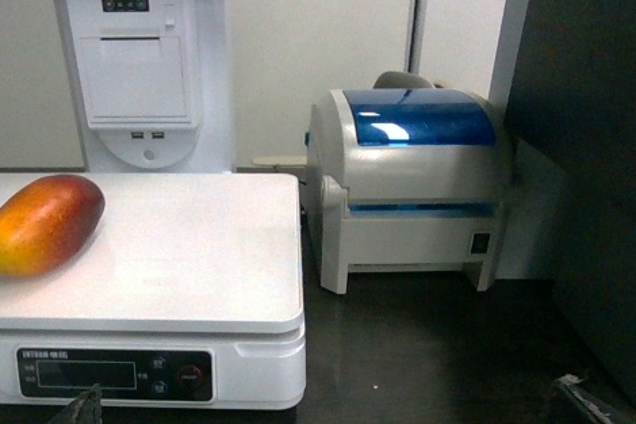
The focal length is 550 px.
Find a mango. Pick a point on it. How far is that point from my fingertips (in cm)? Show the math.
Where the fingertips would meet: pixel (317, 406), depth ≈ 10.1 cm
Mango: pixel (35, 226), depth ≈ 37.6 cm
Ahead = object depth - fingertip depth = 37.6 - 10.1 = 27.5 cm
Right of the fingertips ≈ -17.0 cm
Down from the fingertips ≈ -6.1 cm
Total distance = √(ahead² + right² + down²) = √(27.5² + (-17.0)² + (-6.1)²) = 32.9 cm
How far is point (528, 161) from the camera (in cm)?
49.4
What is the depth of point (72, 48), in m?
0.581
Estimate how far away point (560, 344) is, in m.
0.474
